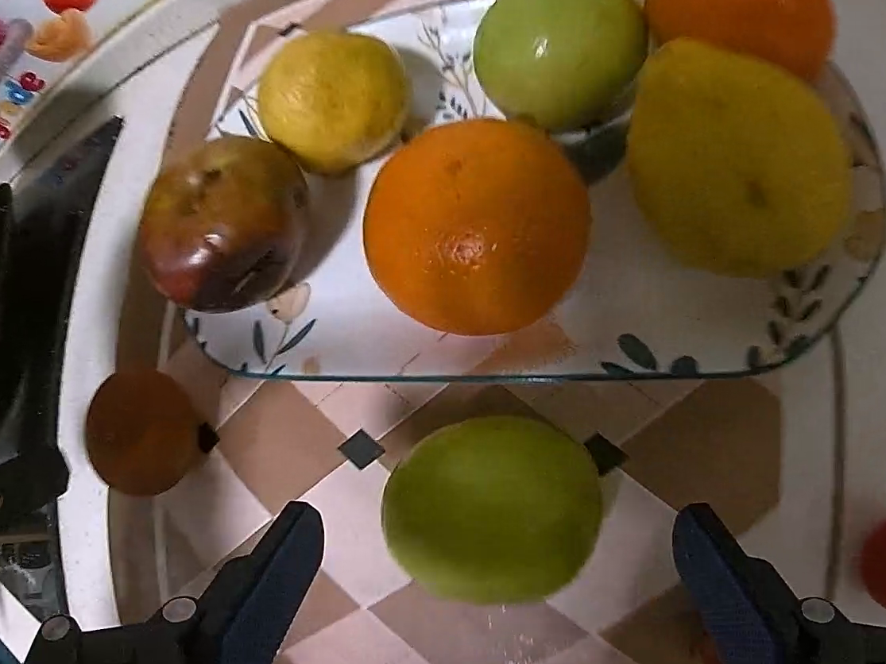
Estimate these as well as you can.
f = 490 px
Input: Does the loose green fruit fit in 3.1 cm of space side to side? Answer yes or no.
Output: No
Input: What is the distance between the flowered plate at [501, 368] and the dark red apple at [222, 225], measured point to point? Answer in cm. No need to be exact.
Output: 10
